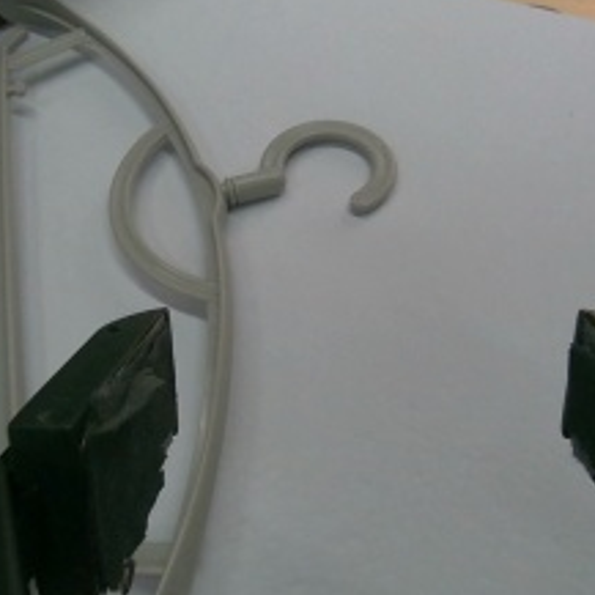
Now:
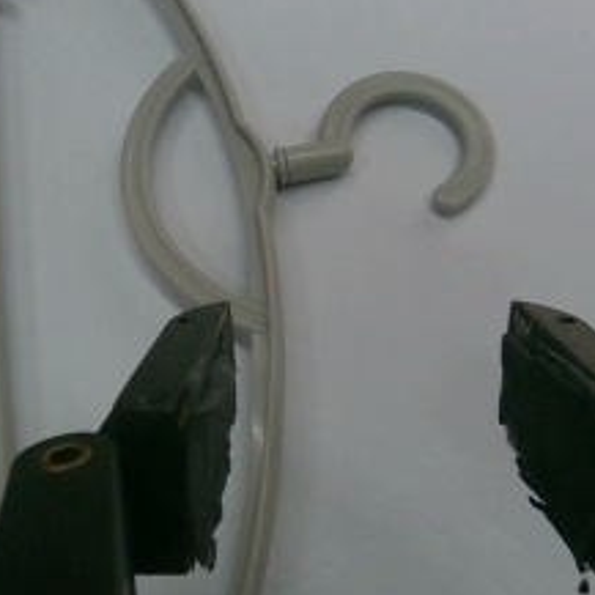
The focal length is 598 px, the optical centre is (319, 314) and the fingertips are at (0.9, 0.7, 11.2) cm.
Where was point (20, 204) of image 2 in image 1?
[33, 239]
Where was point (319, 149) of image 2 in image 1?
[258, 175]
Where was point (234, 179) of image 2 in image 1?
[196, 206]
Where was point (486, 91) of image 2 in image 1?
[386, 127]
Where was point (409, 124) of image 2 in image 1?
[330, 157]
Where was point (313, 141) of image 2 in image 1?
[255, 171]
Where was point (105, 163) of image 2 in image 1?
[98, 205]
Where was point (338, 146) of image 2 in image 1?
[274, 173]
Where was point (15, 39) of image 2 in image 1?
[33, 132]
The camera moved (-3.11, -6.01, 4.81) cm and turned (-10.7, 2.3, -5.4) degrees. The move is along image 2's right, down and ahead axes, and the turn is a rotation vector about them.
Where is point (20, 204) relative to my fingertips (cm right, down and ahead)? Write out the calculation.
In image 1: (33, 239)
Lens distortion: small
Corrected for the turn = (33, 239) rotated by (10.7, -2.3, 5.4) degrees = (3, 88)
Disparity in y = 88 − 204 = -116 px
Pixels from centre = 88 − 314 = -226 px
Depth = (focal length × move down − pixels from centre × move ahead) / disparity = (598 × (-6.01) − (-226) × 4.81) / (-116) = (-3593.98 − (-1087.06)) / (-116) = -2506.92 / (-116) = 21.6 cm
Right of the camera = (x − centre x) × depth / focal length = (20 − 319) × 21.6 / 598 = -10.8 cm
Down from the camera = (y − centre y) × depth / focal length = (204 − 314) × 21.6 / 598 = -4.0 cm
Offset = (right, down, depth) − fingertips = (-10.8, -4.0, 21.6) − (0.9, 0.7, 11.2) = (-11.7, -4.7, 10.4) cm
Is that point where the fingertips would close? no
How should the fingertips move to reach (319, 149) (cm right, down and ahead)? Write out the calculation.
In image 1: (258, 175)
Lens distortion: small
Corrected for the turn = (258, 175) rotated by (10.7, -2.3, 5.4) degrees = (249, 43)
Disparity in y = 43 − 149 = -106 px
Pixels from centre = 43 − 314 = -271 px
Depth = (focal length × move down − pixels from centre × move ahead) / disparity = (598 × (-6.01) − (-271) × 4.81) / (-106) = (-3593.98 − (-1303.51)) / (-106) = -2290.47 / (-106) = 21.6 cm
Right of the camera = (x − centre x) × depth / focal length = (319 − 319) × 21.6 / 598 = 0.0 cm
Down from the camera = (y − centre y) × depth / focal length = (149 − 314) × 21.6 / 598 = -6.0 cm
Offset = (right, down, depth) − fingertips = (0.0, -6.0, 21.6) − (0.9, 0.7, 11.2) = (-0.9, -6.7, 10.4) cm
Is that point where the fingertips would close? no
